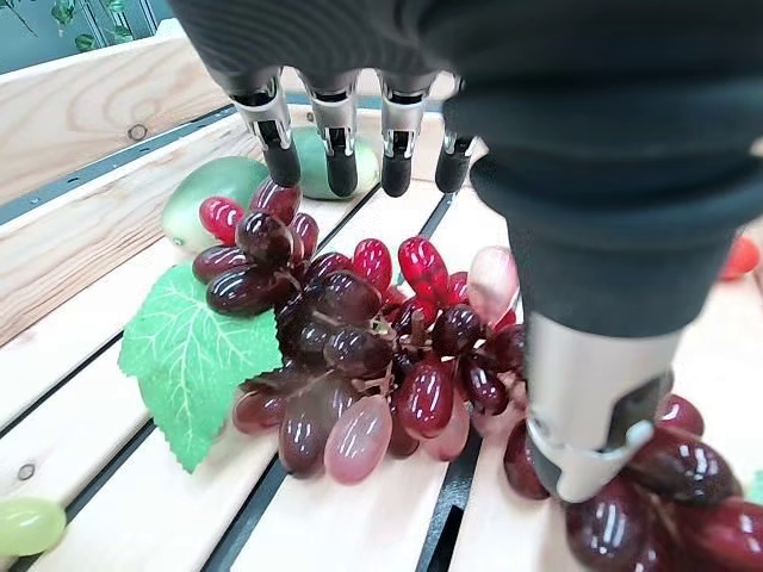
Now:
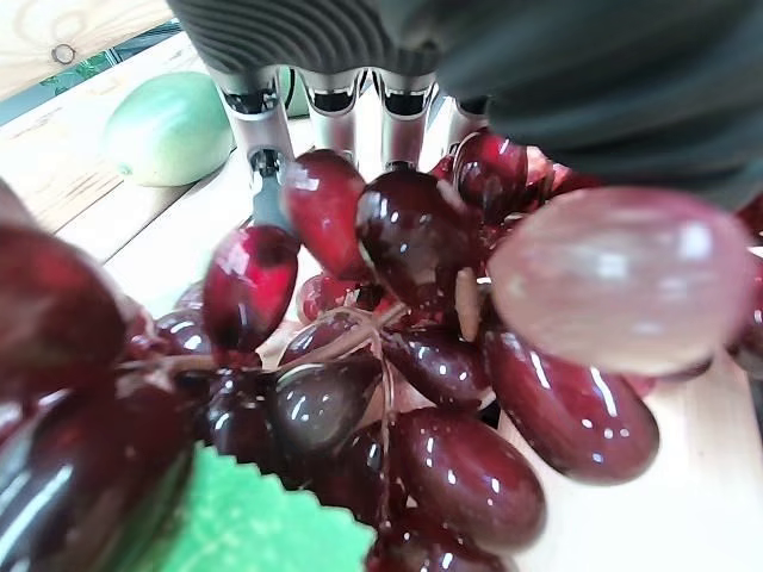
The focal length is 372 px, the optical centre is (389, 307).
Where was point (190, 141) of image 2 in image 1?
hidden
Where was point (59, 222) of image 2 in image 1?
[106, 270]
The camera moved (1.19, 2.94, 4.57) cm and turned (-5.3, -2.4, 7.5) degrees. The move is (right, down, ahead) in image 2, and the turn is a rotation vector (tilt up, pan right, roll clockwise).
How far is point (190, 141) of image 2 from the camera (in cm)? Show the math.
Match in image 1: hidden, so can't triangulate
Depth ≈ 24.8 cm
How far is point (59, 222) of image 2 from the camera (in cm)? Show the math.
Match in image 1: (106, 270)
Lens distortion: small
Without the rotation = (106, 270) rotated by (5.3, 2.4, -7.5) degrees = (123, 272)
Disparity in x = 123 − 59 = 64 px
Pixels from centre = 123 − 389 = -266 px
Depth = (focal length × move right − pixels from centre × move ahead) ÷ disparity = (372 × 1.19 − (-266) × 4.57) ÷ 64 = (442.68 − (-1215.62)) ÷ 64 = 1658.3 ÷ 64 = 25.9 cm
